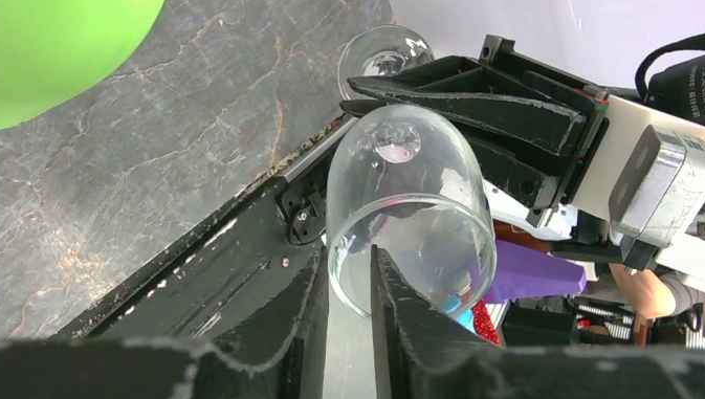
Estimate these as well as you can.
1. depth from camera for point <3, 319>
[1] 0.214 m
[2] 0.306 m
2
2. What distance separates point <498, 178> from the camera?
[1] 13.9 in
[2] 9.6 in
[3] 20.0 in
2
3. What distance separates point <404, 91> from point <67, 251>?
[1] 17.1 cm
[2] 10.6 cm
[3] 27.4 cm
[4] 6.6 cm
3
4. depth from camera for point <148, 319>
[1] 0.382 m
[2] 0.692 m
1
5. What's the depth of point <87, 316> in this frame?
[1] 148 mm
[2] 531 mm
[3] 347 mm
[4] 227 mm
3
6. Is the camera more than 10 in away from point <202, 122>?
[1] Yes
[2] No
1
